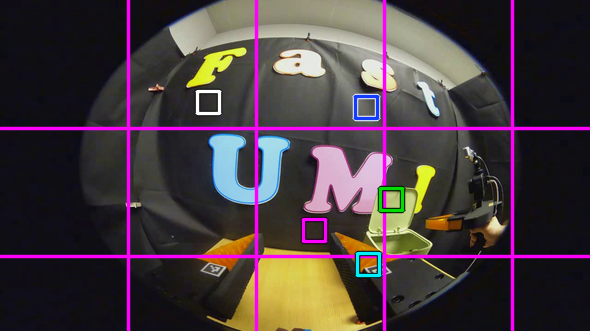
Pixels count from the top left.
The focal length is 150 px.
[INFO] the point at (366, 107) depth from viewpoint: 52.7 centimeters
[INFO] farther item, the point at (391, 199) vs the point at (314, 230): the point at (314, 230)
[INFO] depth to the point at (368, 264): 6.9 centimeters
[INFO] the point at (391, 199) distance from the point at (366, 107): 43.6 centimeters
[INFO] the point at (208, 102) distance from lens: 51.7 centimeters
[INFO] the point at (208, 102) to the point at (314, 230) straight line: 80.5 centimeters
